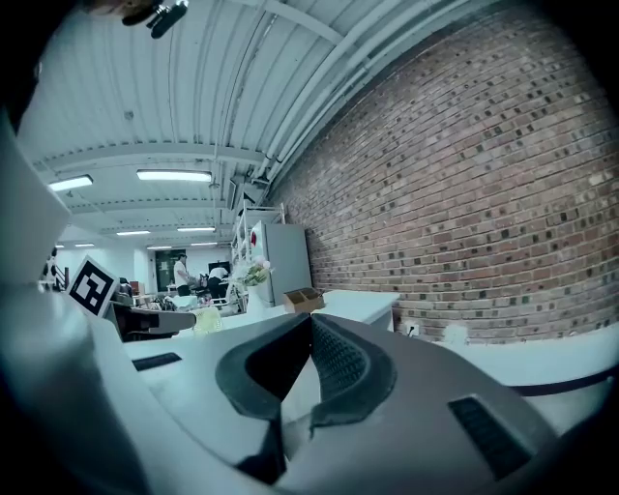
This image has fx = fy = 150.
**Is the surface at (x=416, y=303) more than 37 centimetres from where the picture was taken?**
Yes

**Where along the depth axis is the surface at (x=274, y=124), counting from the camera in centimetres? A rough figure will do. Spell it out.**
One hundred sixty-eight centimetres

**The surface at (x=174, y=246) and the surface at (x=275, y=218): which one is nearer to the camera?**
The surface at (x=275, y=218)

**Which has the lower depth value, the surface at (x=445, y=278) or the surface at (x=369, y=173)?**
The surface at (x=445, y=278)

